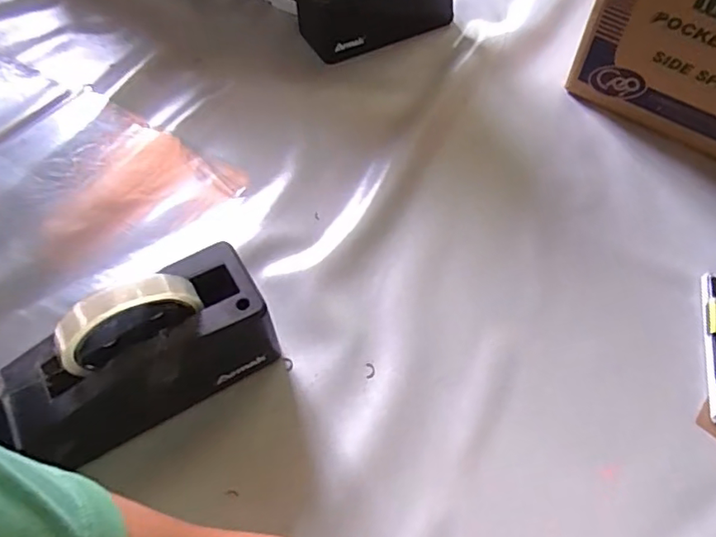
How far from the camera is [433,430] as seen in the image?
0.457 metres

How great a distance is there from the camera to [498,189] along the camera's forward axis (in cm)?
58.9

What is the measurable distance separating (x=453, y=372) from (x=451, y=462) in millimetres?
77

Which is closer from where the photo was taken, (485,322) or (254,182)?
(485,322)

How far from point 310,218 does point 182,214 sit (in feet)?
0.402

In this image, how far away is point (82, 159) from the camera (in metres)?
0.603

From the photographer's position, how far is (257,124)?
0.645m

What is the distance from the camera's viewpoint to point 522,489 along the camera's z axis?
43.1 centimetres

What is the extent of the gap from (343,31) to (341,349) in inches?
15.51

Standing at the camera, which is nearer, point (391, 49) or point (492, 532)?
point (492, 532)

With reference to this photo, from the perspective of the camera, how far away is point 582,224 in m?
0.558

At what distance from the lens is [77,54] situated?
69.3 cm

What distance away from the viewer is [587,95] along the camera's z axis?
0.648 metres

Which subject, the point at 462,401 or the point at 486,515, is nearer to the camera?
the point at 486,515

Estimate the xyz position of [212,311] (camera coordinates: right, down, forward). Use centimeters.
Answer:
(-10.2, 3.0, 41.9)

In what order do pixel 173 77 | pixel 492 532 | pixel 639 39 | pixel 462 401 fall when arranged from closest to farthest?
pixel 492 532
pixel 462 401
pixel 639 39
pixel 173 77

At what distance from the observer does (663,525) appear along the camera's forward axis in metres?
0.408

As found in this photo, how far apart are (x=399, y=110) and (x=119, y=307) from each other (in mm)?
390

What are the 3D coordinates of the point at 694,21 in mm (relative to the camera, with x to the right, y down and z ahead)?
(347, -256, 507)

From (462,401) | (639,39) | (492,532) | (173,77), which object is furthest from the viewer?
(173,77)

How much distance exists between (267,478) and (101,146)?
1.267 feet

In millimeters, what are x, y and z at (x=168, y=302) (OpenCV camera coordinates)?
(-127, 23, 405)

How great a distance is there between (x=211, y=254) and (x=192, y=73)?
0.338m
